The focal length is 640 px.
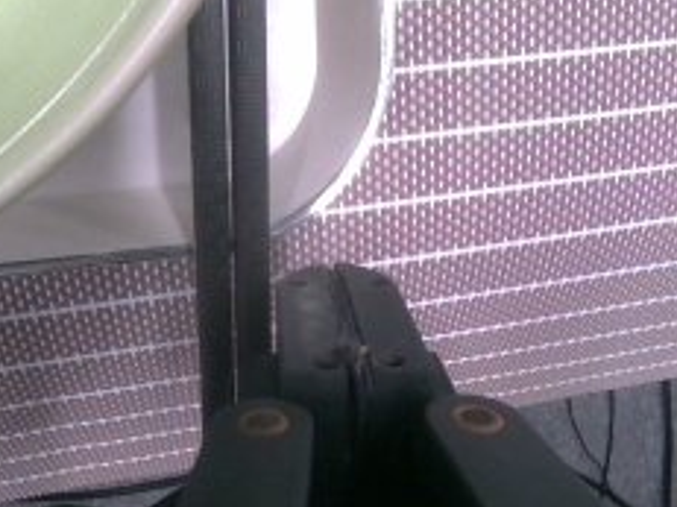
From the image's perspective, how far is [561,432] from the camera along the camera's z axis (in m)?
1.055

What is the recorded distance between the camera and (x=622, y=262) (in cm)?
15.7

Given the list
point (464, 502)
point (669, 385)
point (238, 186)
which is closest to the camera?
point (464, 502)

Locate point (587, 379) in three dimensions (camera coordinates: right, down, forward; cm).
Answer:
(7.4, 3.8, 19.7)

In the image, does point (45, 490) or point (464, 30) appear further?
point (45, 490)

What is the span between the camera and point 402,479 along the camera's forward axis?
0.080 m

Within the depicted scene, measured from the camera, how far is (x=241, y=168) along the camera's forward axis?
0.082m

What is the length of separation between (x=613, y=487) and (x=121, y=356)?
1.179m

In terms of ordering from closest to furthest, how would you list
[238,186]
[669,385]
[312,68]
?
[238,186] → [312,68] → [669,385]

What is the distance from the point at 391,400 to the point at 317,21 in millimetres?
70

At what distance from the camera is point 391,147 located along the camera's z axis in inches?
5.05

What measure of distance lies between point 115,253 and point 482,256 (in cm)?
7.9

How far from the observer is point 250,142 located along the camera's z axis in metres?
0.082

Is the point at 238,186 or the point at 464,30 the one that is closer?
the point at 238,186

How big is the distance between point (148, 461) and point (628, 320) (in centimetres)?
13.4

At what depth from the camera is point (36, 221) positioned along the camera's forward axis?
0.105m

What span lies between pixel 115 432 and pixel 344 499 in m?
0.092

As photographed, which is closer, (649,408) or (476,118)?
(476,118)

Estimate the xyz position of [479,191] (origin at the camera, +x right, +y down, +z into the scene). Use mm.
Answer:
(29, -13, 137)

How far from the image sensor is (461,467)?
64 millimetres

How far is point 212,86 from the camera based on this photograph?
0.254ft

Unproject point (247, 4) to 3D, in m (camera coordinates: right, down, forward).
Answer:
(-0.011, -0.030, 0.076)
